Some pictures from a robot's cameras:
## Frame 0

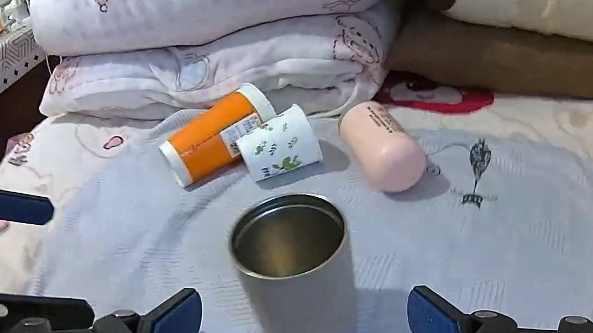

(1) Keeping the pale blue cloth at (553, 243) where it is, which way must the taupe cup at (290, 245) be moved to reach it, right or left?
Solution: right
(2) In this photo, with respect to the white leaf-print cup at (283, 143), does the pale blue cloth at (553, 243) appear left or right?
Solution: right
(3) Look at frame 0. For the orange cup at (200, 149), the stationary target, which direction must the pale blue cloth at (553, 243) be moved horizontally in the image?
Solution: left
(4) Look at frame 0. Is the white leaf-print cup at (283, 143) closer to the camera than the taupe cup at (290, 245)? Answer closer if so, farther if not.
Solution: farther
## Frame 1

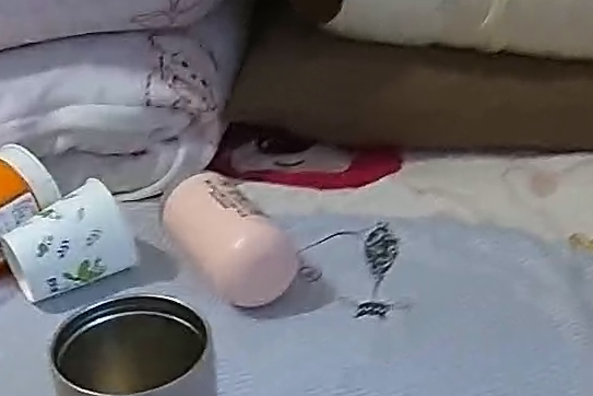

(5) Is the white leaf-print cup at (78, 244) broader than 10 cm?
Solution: no
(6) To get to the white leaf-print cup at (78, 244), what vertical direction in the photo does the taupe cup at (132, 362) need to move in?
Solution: up
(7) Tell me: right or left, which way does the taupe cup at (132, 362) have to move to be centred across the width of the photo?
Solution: right
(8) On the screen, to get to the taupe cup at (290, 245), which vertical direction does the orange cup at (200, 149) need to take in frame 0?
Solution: down
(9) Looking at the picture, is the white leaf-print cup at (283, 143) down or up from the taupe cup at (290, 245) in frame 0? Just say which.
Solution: up
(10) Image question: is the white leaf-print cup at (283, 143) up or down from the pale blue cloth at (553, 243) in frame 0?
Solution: up
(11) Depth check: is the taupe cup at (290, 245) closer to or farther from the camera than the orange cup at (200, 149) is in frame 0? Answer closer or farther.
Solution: closer
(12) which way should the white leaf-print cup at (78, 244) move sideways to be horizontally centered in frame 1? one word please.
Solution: right
